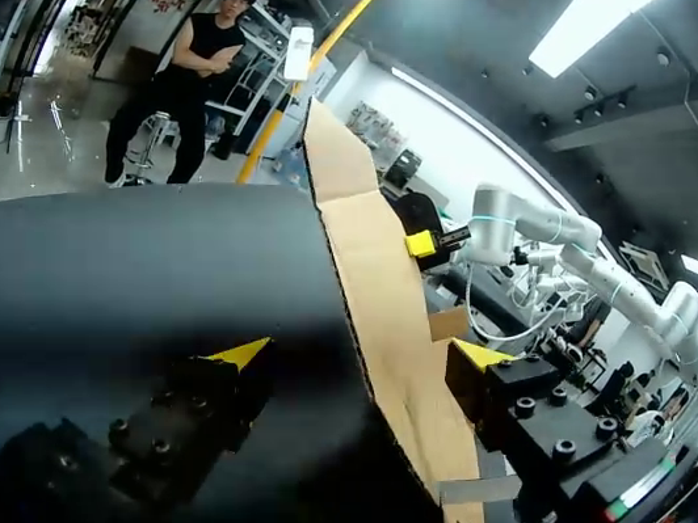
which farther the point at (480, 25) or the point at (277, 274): point at (480, 25)
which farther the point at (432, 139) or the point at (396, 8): point at (432, 139)
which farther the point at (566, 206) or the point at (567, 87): point at (566, 206)
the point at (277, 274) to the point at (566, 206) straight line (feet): 17.9
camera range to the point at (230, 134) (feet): 9.5
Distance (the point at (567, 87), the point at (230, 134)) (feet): 14.0
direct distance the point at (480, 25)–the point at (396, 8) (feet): 4.5
